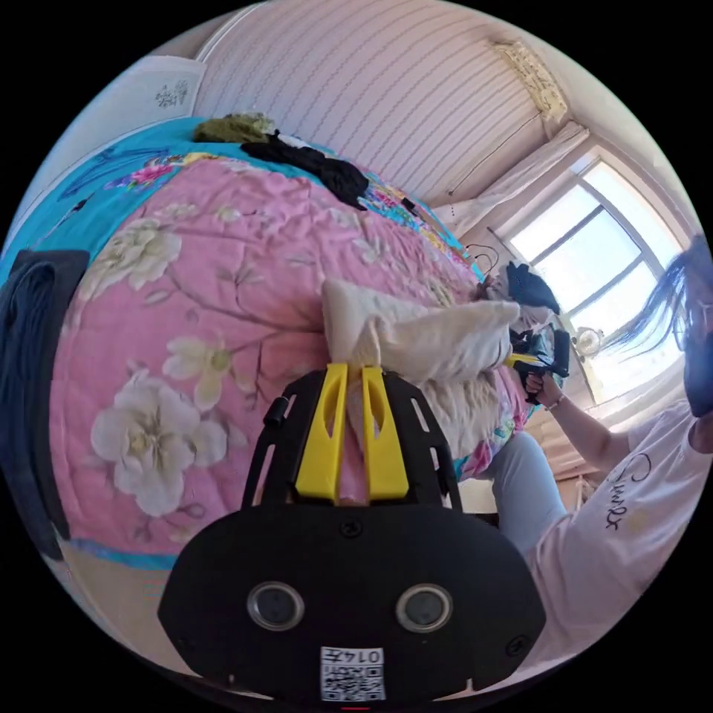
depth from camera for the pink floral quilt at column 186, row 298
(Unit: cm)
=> In this image, the depth of the pink floral quilt at column 186, row 298 is roughly 21.2 cm.
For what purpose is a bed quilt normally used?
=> Keeping a sleeper warm
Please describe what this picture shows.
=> A fisheye view shows a black and yellow gripper over a bed with a floral cover and several pieces of fabric, while a person in a white shirt holds a similar device near a bright window.
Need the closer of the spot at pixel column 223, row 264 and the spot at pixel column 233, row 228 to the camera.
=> When the spot at pixel column 223, row 264 and the spot at pixel column 233, row 228 are compared by distance to the camera, the closer is the spot at pixel column 223, row 264.
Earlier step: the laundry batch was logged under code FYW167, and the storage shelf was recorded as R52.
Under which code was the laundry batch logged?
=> FYW167
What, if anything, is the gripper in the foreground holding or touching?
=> The yellow jaws of the gripper appear to be touching a cream-coloured piece of fabric.
